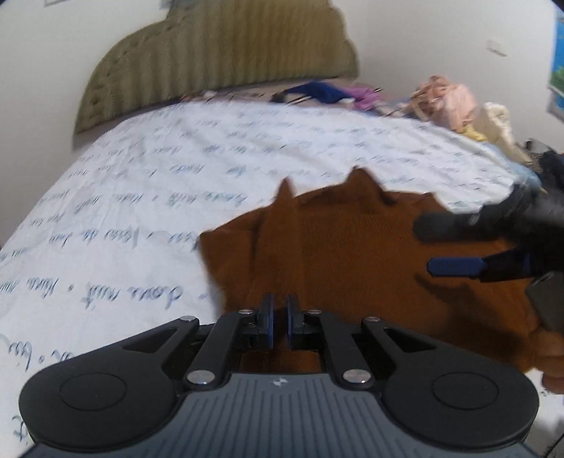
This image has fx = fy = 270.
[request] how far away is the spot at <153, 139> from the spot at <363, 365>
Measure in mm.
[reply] 468
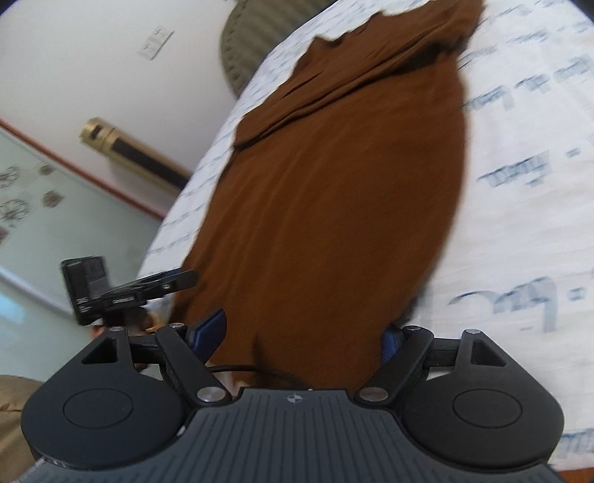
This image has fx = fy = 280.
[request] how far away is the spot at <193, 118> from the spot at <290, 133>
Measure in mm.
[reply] 1073
